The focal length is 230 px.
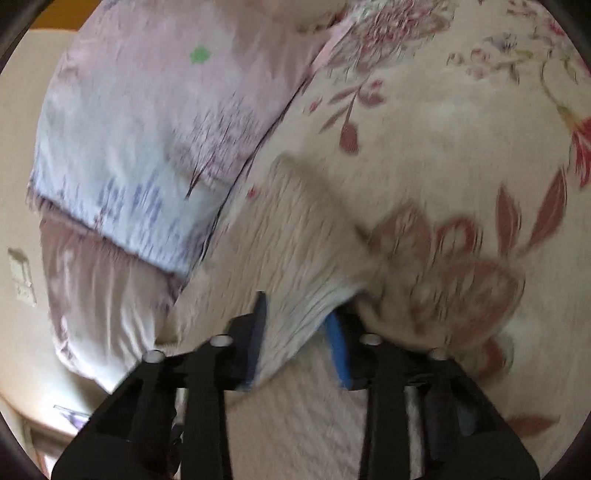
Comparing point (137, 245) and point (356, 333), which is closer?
point (356, 333)

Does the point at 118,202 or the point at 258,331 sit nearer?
the point at 258,331

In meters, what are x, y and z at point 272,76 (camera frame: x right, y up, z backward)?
(-0.025, 0.193, -0.215)

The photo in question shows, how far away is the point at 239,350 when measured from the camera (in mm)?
77

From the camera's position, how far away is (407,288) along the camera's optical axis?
10.1cm

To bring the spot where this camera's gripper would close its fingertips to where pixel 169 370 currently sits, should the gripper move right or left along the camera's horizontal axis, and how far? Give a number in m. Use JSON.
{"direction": "left", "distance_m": 0.047}

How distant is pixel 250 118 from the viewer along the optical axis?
0.787 ft

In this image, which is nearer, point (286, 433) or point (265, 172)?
point (286, 433)

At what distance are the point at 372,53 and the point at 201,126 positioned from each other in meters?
0.206

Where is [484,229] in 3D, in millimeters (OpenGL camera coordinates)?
(90, 5, -79)

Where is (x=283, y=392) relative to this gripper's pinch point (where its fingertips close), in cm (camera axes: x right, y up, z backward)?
(-0.9, -7.2, -0.7)

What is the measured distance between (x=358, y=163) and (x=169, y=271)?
326 mm

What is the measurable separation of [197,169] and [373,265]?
23.8 cm

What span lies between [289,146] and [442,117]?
15.7cm

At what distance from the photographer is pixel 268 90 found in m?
0.225

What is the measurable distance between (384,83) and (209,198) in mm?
245

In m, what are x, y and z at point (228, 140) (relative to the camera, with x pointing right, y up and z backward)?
(-0.078, 0.120, -0.245)

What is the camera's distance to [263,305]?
11.0cm

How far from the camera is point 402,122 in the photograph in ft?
0.424

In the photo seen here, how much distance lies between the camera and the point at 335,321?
0.299ft

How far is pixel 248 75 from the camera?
0.203 m

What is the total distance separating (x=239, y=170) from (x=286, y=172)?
0.459ft

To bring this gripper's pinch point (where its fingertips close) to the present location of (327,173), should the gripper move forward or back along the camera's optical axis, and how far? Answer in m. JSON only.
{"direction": "forward", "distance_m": 0.043}

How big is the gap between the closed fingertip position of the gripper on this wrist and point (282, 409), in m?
0.087

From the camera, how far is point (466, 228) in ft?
0.285

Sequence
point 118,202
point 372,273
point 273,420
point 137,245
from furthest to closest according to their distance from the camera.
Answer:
1. point 137,245
2. point 118,202
3. point 273,420
4. point 372,273

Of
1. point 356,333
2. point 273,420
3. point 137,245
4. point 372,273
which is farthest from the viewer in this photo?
point 137,245
